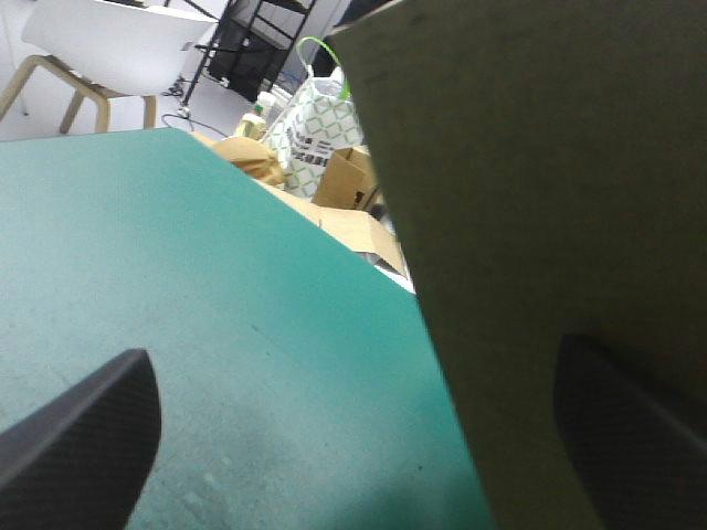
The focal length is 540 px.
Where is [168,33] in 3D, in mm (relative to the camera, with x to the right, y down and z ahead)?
(-594, -673, 1812)

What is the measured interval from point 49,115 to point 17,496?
2.649 metres

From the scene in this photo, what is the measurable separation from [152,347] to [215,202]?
1.071 ft

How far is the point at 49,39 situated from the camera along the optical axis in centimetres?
170.8

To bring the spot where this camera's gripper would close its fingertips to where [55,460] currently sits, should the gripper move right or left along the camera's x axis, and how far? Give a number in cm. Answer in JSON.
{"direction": "left", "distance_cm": 4.5}

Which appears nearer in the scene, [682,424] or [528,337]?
[682,424]

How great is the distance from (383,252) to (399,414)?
22.73 inches

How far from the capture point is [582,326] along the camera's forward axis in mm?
117

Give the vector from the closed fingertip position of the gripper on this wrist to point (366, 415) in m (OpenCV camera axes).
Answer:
(0.016, 0.150, 0.437)

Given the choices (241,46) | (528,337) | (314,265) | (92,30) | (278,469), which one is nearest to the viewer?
(528,337)

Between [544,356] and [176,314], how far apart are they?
18.42 inches

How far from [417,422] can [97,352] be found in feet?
1.078

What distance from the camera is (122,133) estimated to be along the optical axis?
32.19 inches

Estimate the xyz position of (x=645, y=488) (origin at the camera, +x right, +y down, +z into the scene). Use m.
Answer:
(0.047, 0.040, 0.088)

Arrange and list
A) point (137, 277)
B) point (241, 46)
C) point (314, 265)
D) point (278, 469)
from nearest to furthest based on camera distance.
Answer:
point (278, 469) < point (137, 277) < point (314, 265) < point (241, 46)

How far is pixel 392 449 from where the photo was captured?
534 millimetres

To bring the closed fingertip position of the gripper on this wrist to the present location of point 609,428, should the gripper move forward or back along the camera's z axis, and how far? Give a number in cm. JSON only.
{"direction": "back", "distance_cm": 2.2}

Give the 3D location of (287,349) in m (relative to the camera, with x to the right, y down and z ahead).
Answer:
(-0.065, 0.119, 0.582)

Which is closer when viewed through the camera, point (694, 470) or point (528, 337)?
point (694, 470)

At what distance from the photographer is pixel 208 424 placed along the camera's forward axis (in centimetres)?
44.8

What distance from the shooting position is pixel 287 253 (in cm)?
76.1

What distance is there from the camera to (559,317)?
4.74 inches

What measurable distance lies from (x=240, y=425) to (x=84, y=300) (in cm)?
18.0

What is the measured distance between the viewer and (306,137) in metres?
1.444

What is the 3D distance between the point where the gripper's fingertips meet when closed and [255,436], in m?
0.376

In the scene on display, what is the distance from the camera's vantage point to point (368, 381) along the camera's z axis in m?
0.608
